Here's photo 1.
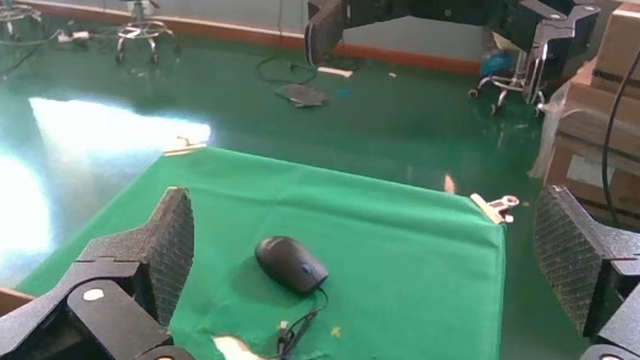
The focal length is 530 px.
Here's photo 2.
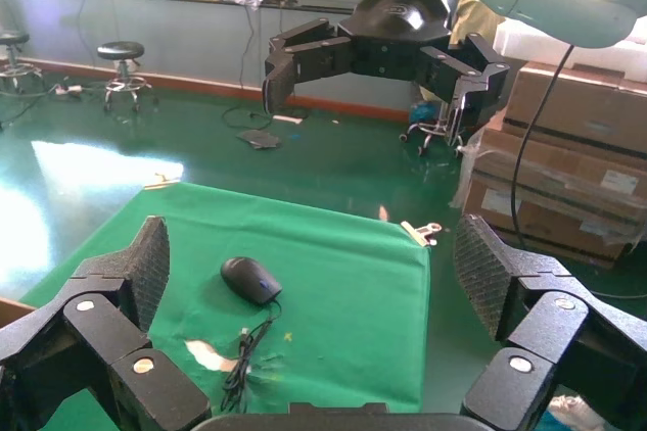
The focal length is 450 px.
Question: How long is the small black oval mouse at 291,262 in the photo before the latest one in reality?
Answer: 9.6 cm

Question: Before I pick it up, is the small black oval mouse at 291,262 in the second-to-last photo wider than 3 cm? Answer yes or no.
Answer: Yes

